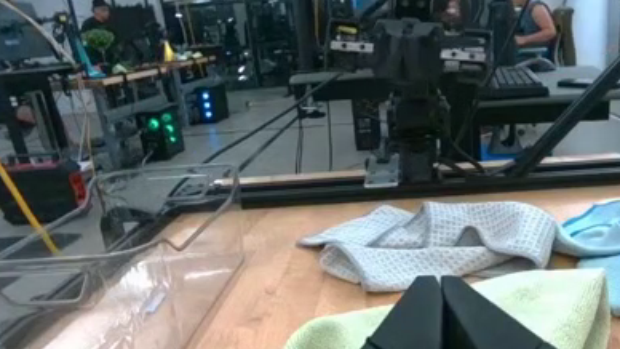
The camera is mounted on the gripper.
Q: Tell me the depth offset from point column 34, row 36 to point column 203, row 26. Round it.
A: Approx. 0.73 m
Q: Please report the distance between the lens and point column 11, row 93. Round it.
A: Approx. 4.09 m
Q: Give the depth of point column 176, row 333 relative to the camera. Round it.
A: Approx. 0.43 m
